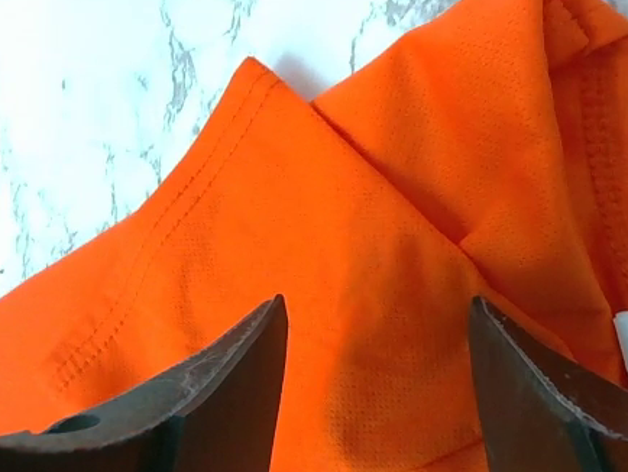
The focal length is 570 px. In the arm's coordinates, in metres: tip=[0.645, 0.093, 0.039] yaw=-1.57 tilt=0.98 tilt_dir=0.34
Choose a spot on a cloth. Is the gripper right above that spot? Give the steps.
Cloth: pixel (471, 167)
Where the gripper would land: (378, 312)
Gap right in the picture: about 0.024 m
Gap up in the picture: about 0.038 m
Picture right, in the arm's axes = (cos(yaw), sin(yaw)) = (cos(-1.57), sin(-1.57)) = (0.001, -1.000)
Picture up, in the arm's axes = (-sin(yaw), cos(yaw)) = (1.000, 0.001)
Move = gap right * picture right + gap up * picture up = 0.024 * (0.001, -1.000) + 0.038 * (1.000, 0.001) = (0.038, -0.024) m
New position = tip + move = (0.645, 0.093) + (0.038, -0.024) = (0.683, 0.069) m
Length of the move = sqrt(0.038^2 + (-0.024)^2) = 0.045 m
Lined up (within 0.02 m)? 0.045 >= 0.02, so no
